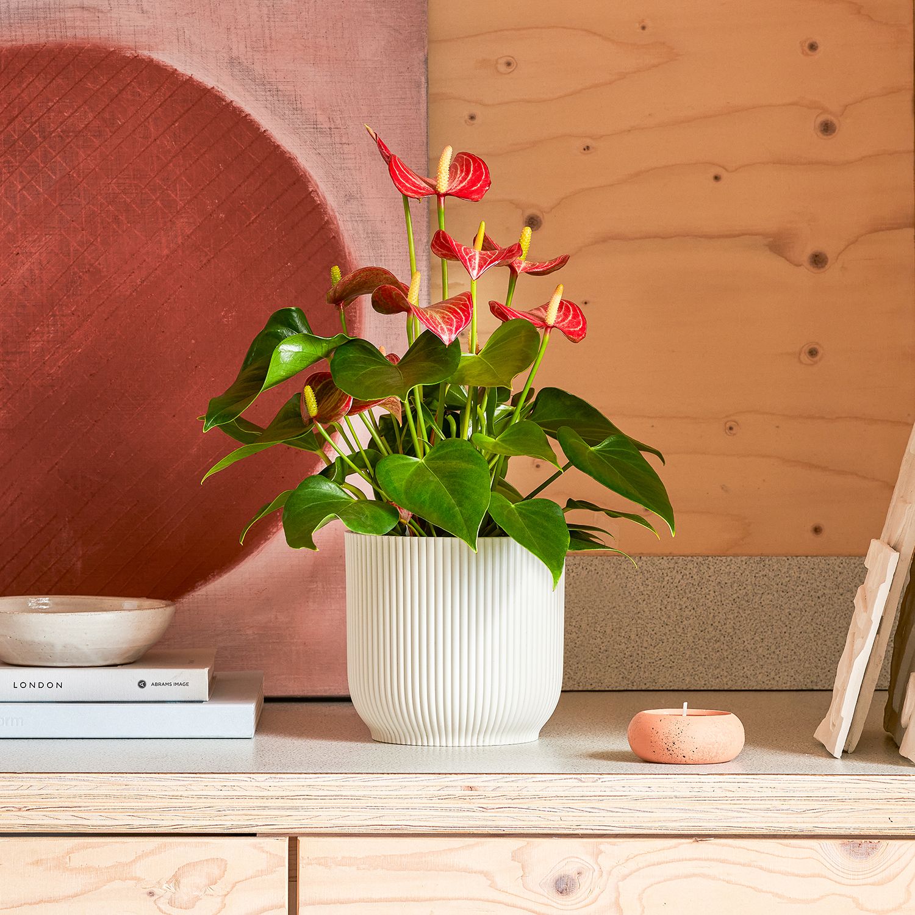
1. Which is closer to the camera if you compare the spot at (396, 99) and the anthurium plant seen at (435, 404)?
The anthurium plant seen at (435, 404), by the look of it.
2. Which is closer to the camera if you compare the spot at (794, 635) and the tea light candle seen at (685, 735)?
The tea light candle seen at (685, 735), by the look of it.
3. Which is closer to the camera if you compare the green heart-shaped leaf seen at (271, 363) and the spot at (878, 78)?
The green heart-shaped leaf seen at (271, 363), by the look of it.
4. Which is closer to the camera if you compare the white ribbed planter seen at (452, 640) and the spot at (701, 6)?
The white ribbed planter seen at (452, 640), by the look of it.
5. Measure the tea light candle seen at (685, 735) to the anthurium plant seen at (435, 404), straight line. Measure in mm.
Straight line: 358mm.
